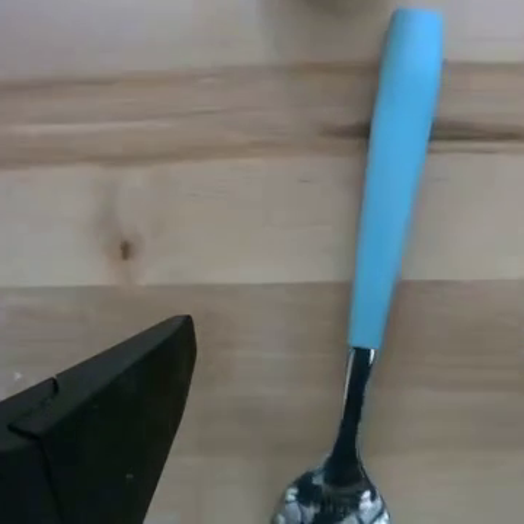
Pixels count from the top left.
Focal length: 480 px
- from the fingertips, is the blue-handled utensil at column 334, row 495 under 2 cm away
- Nope.
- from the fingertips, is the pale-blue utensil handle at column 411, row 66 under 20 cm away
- Yep.
